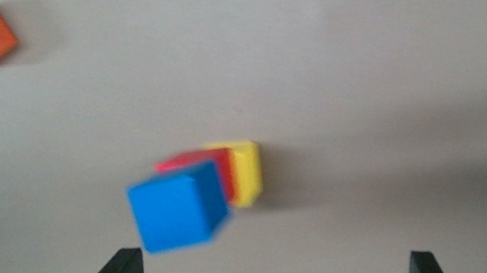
if the hand moves 270 mm straight ahead, does it still fall short of the blue block @ column 179, row 208
(Y/N)
N

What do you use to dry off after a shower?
A towel

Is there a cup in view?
No, there is no cup in view.

From the wrist camera, does the blue block @ column 179, row 208 show up left or right of the gripper?
The answer is left.

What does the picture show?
Blue, red and yellow blocks sit close together on a plain grey surface, with part of an orange object at the left edge and dark gripper tips at the bottom.

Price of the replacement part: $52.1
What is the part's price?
$52.1

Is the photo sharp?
No, it looks rather blurry.

